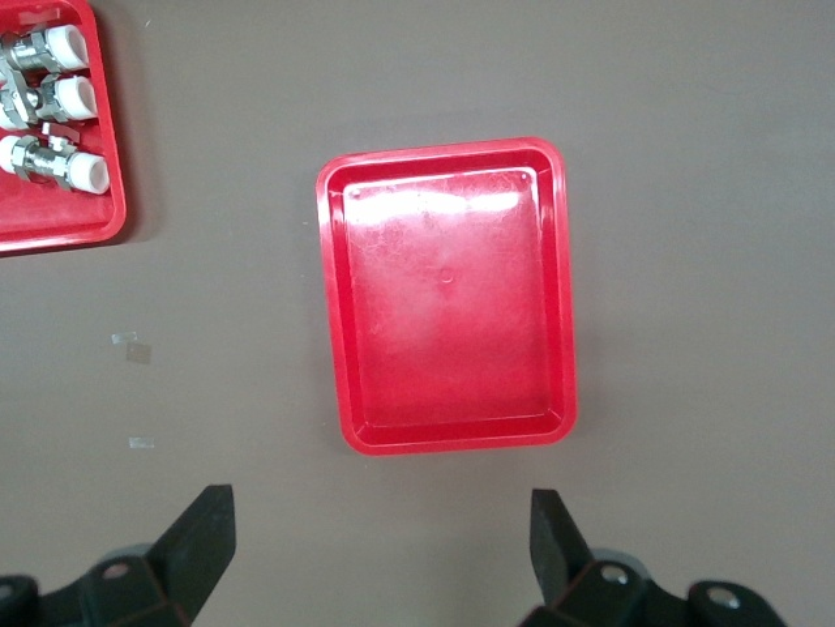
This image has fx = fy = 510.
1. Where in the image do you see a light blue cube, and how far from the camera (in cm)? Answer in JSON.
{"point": null, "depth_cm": null}
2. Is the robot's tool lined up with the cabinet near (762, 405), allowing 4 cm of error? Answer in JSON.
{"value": null}
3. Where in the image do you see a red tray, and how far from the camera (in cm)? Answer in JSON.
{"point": [444, 294], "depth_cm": 57.5}
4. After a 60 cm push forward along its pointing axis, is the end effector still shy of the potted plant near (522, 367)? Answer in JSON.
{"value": null}
